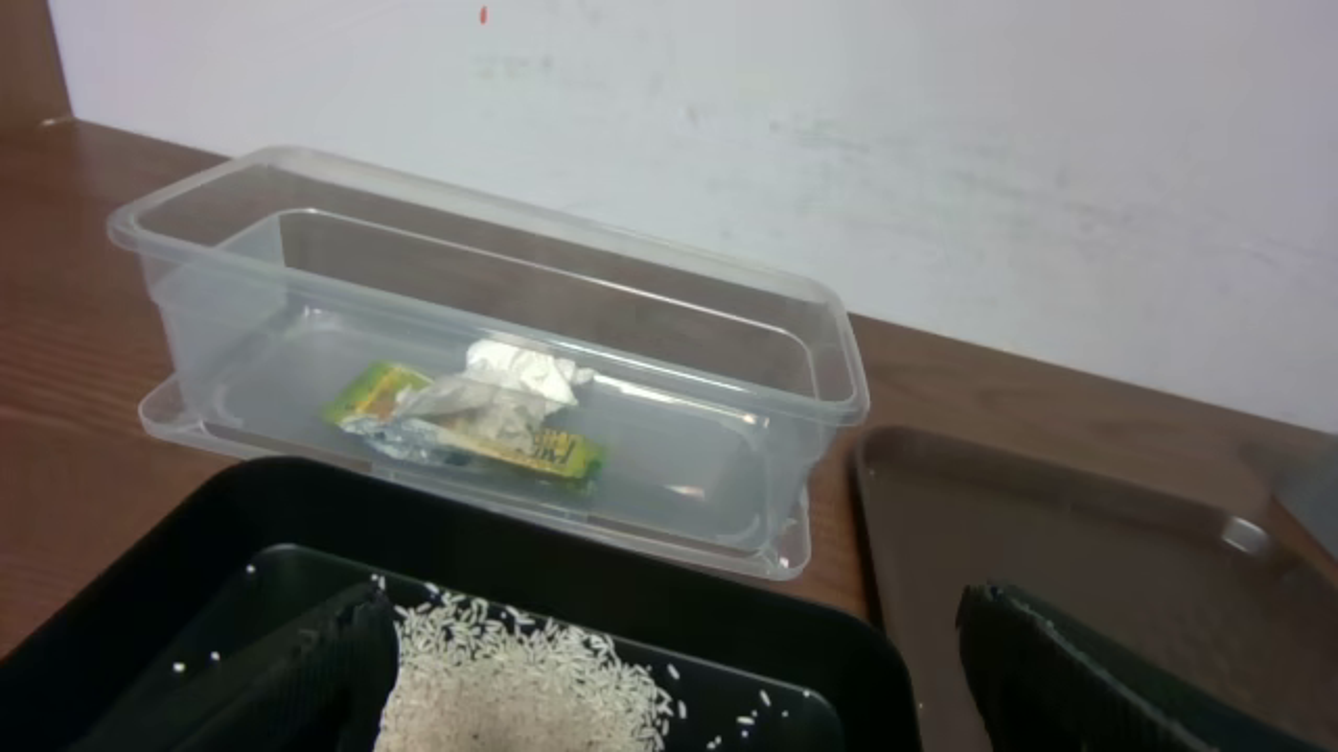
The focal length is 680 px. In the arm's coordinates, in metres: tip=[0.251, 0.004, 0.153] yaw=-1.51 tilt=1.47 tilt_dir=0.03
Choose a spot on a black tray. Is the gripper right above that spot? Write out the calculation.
Black tray: at (126, 575)
Spot straight below the gripper: below the image
Gap right in the image ~ -0.145 m
Gap up in the image ~ 0.085 m
Image right, in the arm's axes = (cos(yaw), sin(yaw)) = (cos(-1.51), sin(-1.51)) = (0.061, -0.998)
Image up, in the arm's axes = (-sin(yaw), cos(yaw)) = (0.998, 0.061)
Move = gap right * image right + gap up * image up = -0.145 * (0.061, -0.998) + 0.085 * (0.998, 0.061) = (0.076, 0.150) m
Goal = tip + move = (0.251, 0.004) + (0.076, 0.150) = (0.327, 0.154) m
Distance to move = sqrt(0.076**2 + 0.150**2) = 0.168 m
Lined up (within 0.02 m)? 0.168 >= 0.02, so no
